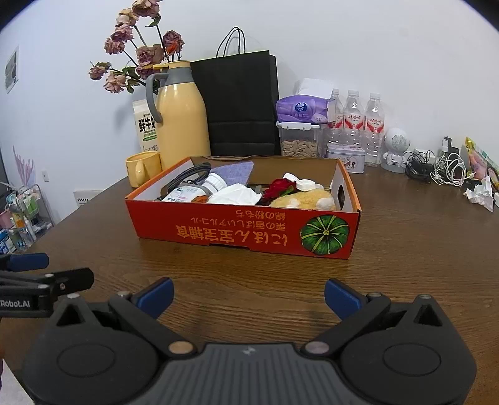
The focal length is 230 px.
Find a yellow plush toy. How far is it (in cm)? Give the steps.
Location: (317, 198)
Edges: (280, 196), (333, 200)
Span in the image = √((333 - 280)² + (200 - 196)²) = 53 px
Actual span ≈ 7.6 cm
Depth = focal length × actual span / span in the image = 230 × 7.6 / 53 = 33.0 cm
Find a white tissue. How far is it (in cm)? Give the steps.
Location: (236, 194)
Edges: (214, 193), (261, 195)
Span in the image = √((261 - 214)² + (195 - 193)²) = 47 px
Actual span ≈ 7.2 cm
Depth = focal length × actual span / span in the image = 230 × 7.2 / 47 = 35.2 cm
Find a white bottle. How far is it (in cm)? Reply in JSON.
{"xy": [354, 113], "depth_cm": 56.8}
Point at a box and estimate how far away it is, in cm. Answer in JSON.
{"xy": [269, 230], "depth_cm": 28.2}
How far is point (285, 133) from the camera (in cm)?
57.2
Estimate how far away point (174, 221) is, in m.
0.31
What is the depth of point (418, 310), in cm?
6.7
